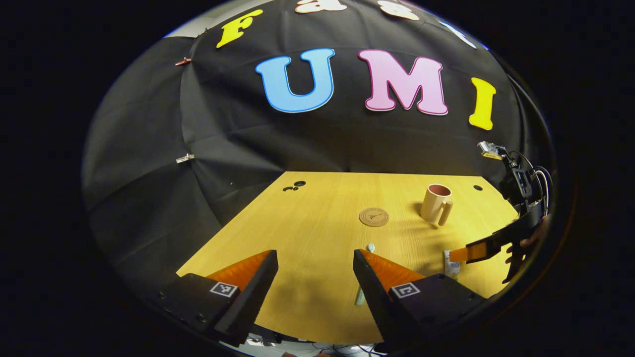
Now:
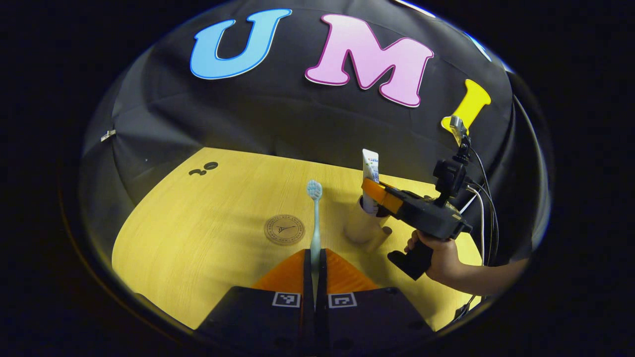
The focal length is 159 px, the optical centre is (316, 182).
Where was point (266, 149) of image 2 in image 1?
[341, 167]
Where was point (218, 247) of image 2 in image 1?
[326, 234]
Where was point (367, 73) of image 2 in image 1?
[405, 96]
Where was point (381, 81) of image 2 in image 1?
[416, 100]
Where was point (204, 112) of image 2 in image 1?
[286, 140]
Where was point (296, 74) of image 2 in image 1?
[358, 105]
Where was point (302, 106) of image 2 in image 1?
[367, 130]
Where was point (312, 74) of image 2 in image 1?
[370, 104]
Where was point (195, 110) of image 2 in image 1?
[277, 139]
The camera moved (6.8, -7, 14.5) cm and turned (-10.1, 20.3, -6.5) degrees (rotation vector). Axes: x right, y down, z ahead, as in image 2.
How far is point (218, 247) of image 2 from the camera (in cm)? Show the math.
Match in image 1: (326, 234)
Lens distortion: too large to triangulate
Depth by eye ≈ 24.6 cm
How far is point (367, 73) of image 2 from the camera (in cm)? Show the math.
Match in image 1: (405, 96)
Lens distortion: too large to triangulate
Depth by eye ≈ 32.8 cm
